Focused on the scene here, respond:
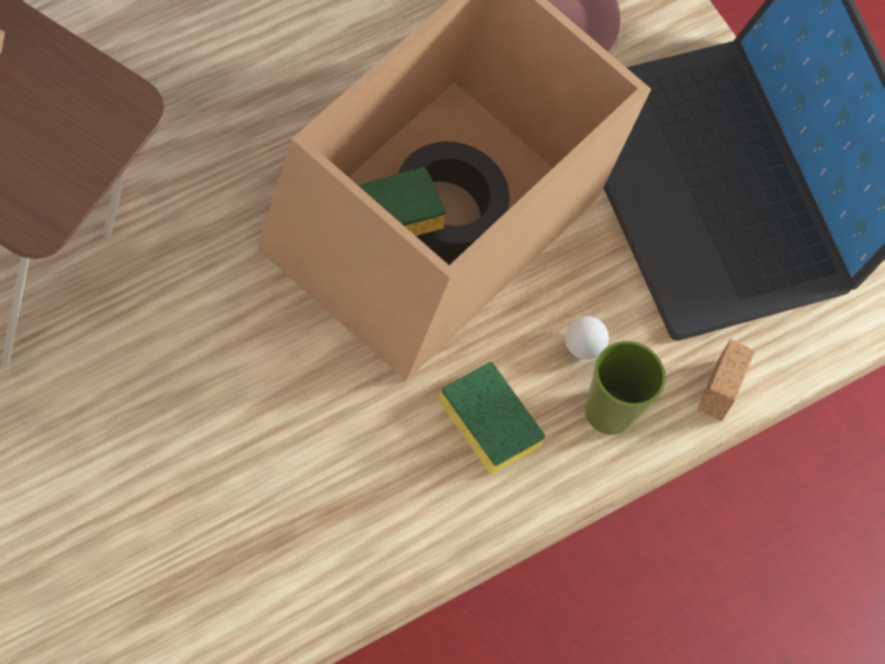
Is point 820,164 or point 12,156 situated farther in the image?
point 820,164

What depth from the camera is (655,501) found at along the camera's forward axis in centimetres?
408.2

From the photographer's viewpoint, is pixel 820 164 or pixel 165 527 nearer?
pixel 165 527

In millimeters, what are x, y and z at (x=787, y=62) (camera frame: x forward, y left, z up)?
(3536, -355, 277)

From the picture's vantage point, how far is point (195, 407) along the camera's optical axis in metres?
3.312

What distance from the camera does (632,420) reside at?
3353 mm

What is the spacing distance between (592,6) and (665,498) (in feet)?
2.404

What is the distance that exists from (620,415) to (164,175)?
51.5cm

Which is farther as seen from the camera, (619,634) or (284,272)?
(619,634)

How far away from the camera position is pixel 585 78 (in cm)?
336.1

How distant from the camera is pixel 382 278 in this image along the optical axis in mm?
3267

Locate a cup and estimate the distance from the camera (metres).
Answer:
[623, 385], 3.392 metres

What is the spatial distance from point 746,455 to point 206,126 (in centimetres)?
97.4

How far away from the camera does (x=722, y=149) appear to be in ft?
11.632

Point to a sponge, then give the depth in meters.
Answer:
[491, 417], 3.340 meters

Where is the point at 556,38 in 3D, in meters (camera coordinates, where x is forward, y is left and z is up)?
(3.350, -0.111, 0.286)

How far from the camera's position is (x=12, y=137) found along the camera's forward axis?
3103 millimetres

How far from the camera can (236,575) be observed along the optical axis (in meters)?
3.242

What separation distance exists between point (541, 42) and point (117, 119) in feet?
1.540
